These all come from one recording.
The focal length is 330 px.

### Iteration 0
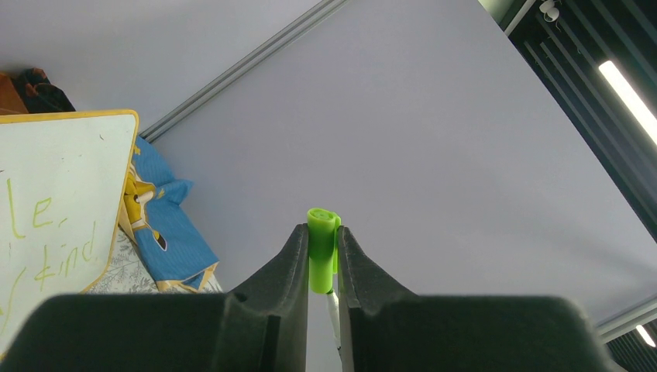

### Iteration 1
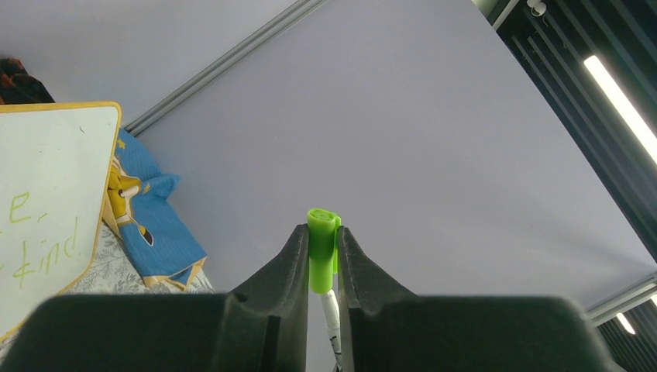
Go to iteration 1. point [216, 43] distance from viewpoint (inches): 32.9
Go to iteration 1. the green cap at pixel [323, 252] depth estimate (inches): 5.6
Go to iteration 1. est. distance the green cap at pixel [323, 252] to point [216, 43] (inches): 33.3
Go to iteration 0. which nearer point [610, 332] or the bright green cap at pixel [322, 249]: bright green cap at pixel [322, 249]
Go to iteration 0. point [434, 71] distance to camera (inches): 32.9
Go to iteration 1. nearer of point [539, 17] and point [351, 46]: point [351, 46]
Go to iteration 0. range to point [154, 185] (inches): 32.7
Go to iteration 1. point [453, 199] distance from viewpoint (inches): 32.0
